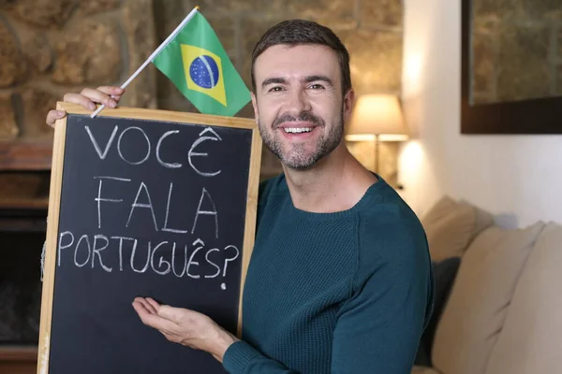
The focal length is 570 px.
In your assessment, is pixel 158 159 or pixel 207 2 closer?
pixel 158 159

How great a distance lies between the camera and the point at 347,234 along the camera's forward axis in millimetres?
1011

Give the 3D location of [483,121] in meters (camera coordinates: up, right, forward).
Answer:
(0.26, 0.78, 2.22)

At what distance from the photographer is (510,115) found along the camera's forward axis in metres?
1.99

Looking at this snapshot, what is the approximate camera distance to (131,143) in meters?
1.29

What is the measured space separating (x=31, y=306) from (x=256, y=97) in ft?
7.65

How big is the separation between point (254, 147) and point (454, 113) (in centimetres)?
154

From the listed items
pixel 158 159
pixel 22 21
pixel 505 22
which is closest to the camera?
pixel 158 159

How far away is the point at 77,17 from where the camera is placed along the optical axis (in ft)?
9.78

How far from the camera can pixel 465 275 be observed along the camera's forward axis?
185 cm

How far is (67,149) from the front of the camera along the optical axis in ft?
4.11

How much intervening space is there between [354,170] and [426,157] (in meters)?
1.96

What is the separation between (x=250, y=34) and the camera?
3.21m

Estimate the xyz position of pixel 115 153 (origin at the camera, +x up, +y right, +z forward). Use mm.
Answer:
(75, -371, 1285)

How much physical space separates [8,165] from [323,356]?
93.1 inches

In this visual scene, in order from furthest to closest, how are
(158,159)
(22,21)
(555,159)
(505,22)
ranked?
(22,21) → (505,22) → (555,159) → (158,159)

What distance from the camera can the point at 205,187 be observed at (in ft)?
4.31

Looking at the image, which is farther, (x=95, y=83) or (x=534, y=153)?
(x=95, y=83)

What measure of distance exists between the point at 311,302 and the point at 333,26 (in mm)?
2550

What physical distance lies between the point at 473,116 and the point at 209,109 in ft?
4.45

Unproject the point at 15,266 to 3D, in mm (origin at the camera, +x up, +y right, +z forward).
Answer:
(-409, -1374, 2967)

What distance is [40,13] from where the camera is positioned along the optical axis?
2.92 m
